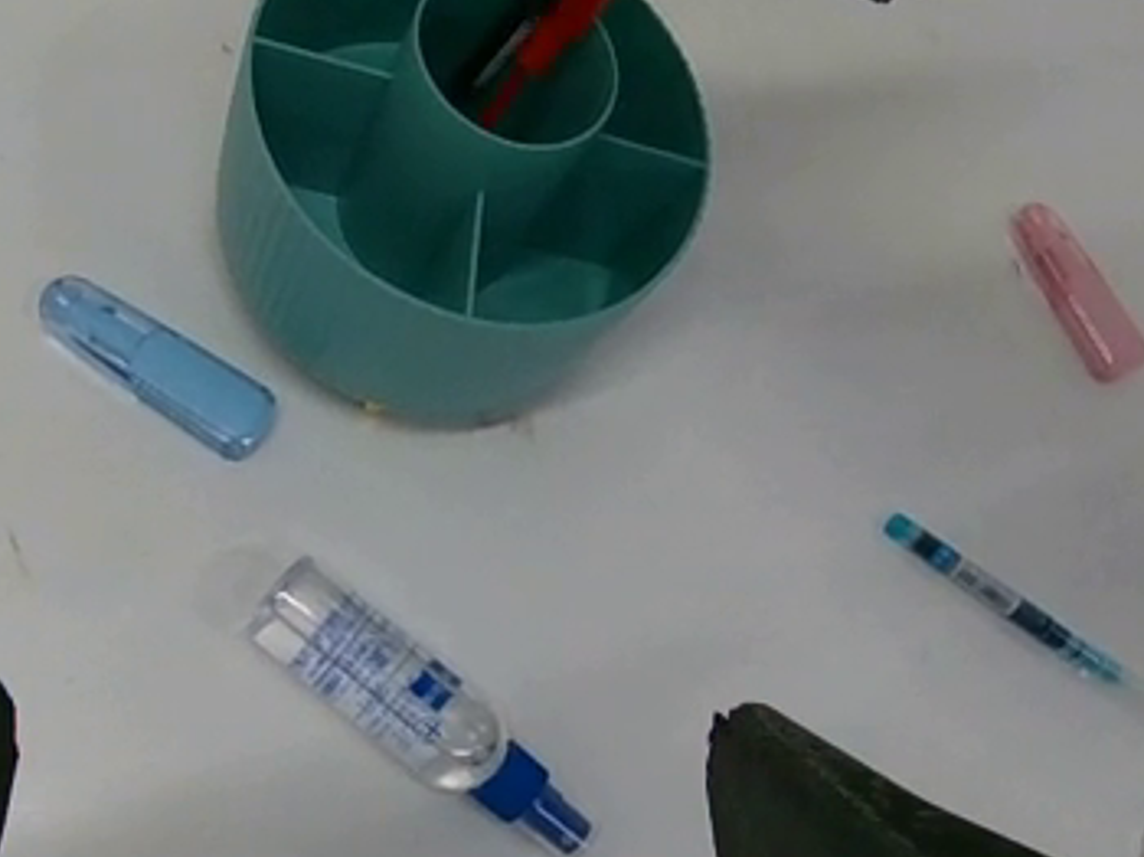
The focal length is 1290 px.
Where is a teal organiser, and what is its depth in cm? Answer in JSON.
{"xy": [439, 263], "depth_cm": 40.0}
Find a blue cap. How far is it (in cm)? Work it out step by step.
Location: (518, 793)
Opposite edges: (496, 772), (586, 843)
Size in the image = sqrt((586 - 496)^2 + (843 - 772)^2) = 115 px
True size: about 3.9 cm
Depth = focal length * true size / size in the image = 1290 * 3.9 / 115 = 43.7 cm
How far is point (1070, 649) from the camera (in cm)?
50.6
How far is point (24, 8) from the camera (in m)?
0.458
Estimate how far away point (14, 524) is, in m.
0.408
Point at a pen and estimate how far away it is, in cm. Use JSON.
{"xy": [903, 531], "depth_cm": 49.9}
